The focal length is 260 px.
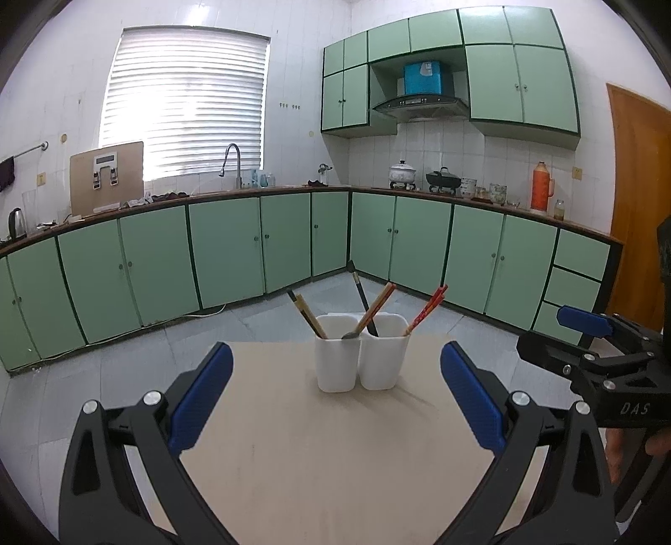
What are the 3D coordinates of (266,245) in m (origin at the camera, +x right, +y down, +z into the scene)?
(-0.494, -0.209, 1.732)

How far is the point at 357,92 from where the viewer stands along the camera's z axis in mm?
1925

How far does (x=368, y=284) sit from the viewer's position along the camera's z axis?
2.178 m

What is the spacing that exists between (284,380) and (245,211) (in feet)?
4.447

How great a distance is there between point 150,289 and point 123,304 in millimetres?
210

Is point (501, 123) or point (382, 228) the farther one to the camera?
point (382, 228)

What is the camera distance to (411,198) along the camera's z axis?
1.767 metres

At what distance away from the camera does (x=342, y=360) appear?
380mm

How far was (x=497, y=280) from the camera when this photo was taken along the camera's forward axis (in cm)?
143.3

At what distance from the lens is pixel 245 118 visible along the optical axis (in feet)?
6.032

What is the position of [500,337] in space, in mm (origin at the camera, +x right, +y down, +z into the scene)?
(1045, 396, 1388)

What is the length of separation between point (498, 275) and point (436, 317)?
510mm

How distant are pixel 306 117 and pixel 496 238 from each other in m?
2.076

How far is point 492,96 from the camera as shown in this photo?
3.798 feet

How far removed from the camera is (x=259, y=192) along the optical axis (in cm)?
157.9

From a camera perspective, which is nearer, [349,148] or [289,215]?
[289,215]

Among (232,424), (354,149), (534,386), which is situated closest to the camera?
(232,424)

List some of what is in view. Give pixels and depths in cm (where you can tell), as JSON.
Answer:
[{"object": "dark-handled utensil", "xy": [363, 298]}, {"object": "spoon", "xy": [351, 333], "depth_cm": 36.5}]
